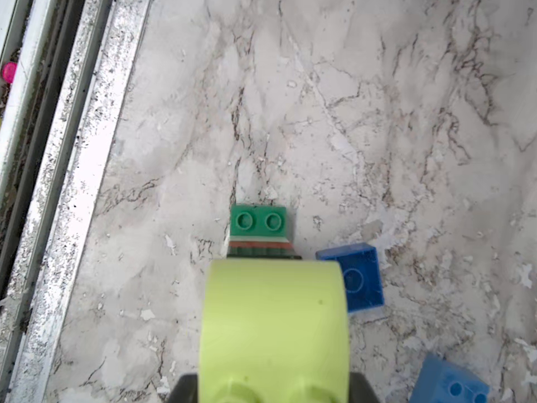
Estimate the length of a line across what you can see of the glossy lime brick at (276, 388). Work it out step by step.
Real size: about 3.1 cm
Edge pixels: (199, 385), (347, 391)
Apparent size = sqrt((347 - 199)^2 + (391 - 385)^2) = 148 px
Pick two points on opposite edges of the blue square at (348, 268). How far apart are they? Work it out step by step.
Real size: about 3.7 cm
Edge pixels: (344, 245), (357, 310)
Apparent size = sqrt((357 - 344)^2 + (310 - 245)^2) = 66 px
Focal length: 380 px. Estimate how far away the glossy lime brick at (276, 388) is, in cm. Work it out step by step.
Depth = focal length * real size / apparent size = 380 * 3.1 / 148 = 8.0 cm
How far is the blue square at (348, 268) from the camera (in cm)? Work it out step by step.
Depth = focal length * real size / apparent size = 380 * 3.7 / 66 = 21.3 cm
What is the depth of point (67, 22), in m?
0.241
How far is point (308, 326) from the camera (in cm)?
7.9
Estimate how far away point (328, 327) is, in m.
0.079
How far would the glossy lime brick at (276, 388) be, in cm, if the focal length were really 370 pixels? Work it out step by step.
Depth = focal length * real size / apparent size = 370 * 3.1 / 148 = 7.8 cm
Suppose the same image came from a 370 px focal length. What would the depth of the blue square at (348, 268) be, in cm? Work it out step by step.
Depth = focal length * real size / apparent size = 370 * 3.7 / 66 = 20.7 cm
